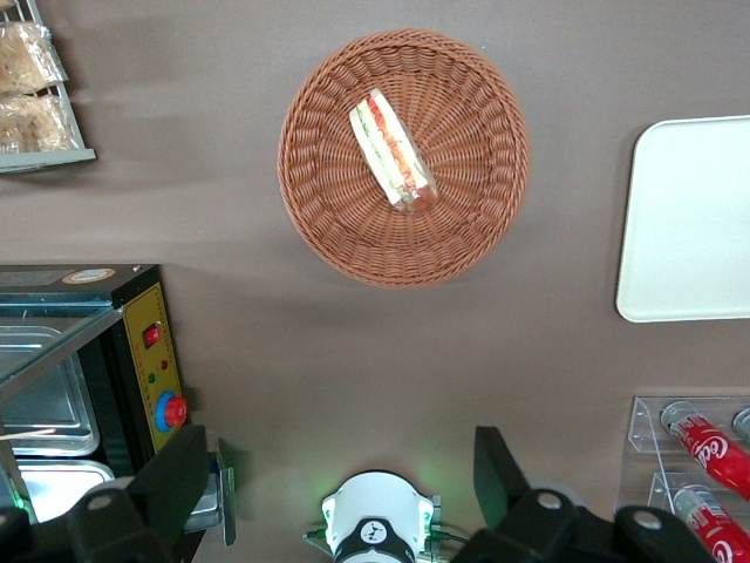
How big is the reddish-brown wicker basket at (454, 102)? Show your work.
Physical size ≈ 29.4 cm
Edge pixels: (387, 31), (419, 285)
Size in pixels = √((419 - 387)² + (285 - 31)²) = 256 px
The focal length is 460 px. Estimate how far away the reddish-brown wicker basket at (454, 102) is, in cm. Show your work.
Distance from the camera = focal length × physical size / size in pixels = 460 × 29.4 / 256 = 52.8 cm
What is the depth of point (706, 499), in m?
0.66
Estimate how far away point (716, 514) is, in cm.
62.9
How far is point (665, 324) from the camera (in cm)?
64.3
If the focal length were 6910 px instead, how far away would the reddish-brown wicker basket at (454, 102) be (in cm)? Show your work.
Distance from the camera = focal length × physical size / size in pixels = 6910 × 29.4 / 256 = 793.6 cm
